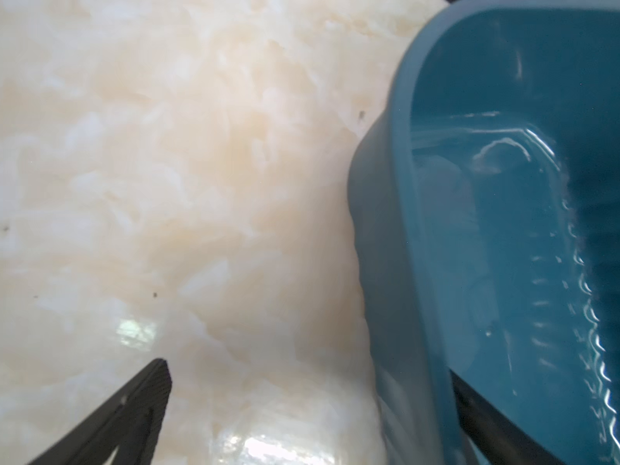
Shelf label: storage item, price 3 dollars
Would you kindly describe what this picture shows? A glossy blue plastic container stands on a cream, marble-patterned surface, with dark gripper tips showing at the bottom of the view.
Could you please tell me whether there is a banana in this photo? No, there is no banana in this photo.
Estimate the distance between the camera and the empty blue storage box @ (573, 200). 159 millimeters
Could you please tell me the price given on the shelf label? The price given is 3 dollars.
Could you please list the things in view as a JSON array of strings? ["blue plastic container", "cream marble-patterned surface", "dark gripper tips"]
